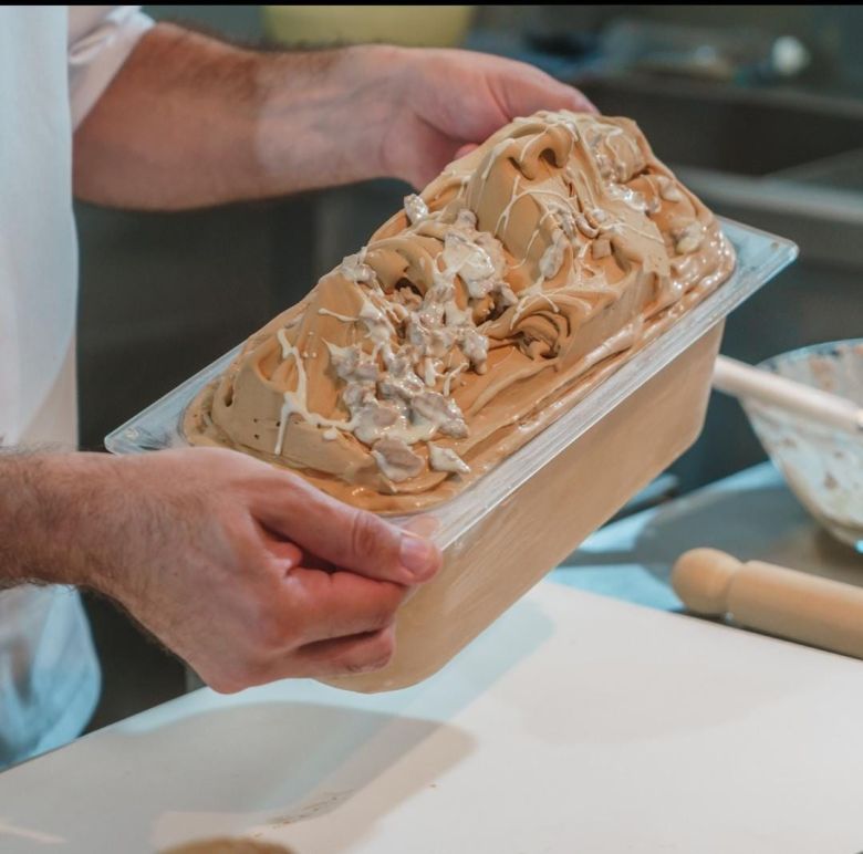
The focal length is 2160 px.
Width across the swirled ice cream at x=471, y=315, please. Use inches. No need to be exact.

Approximately 5 inches

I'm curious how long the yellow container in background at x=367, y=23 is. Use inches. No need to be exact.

Approximately 8 inches

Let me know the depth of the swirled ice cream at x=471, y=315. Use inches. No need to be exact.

Approximately 43 inches

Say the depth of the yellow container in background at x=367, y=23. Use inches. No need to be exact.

Approximately 83 inches

